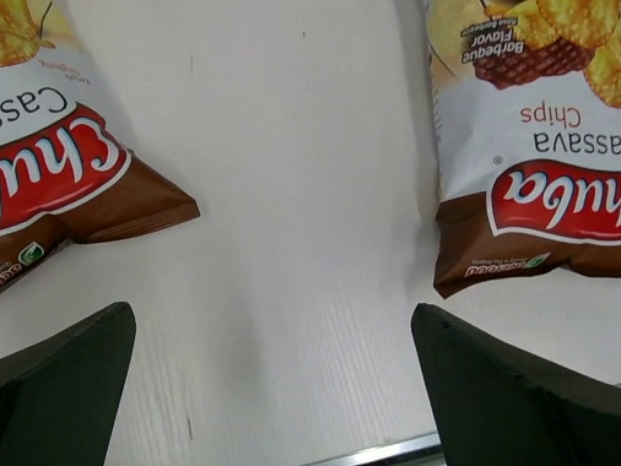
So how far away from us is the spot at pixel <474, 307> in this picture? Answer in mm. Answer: The camera is 370 millimeters from the spot at pixel <474, 307>.
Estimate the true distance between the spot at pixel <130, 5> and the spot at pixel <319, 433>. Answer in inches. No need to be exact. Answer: roughly 14 inches
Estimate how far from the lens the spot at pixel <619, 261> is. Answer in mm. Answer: About 343 millimeters.
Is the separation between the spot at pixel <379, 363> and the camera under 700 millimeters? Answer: yes
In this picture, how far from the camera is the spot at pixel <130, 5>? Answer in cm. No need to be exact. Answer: That's 38 centimeters.
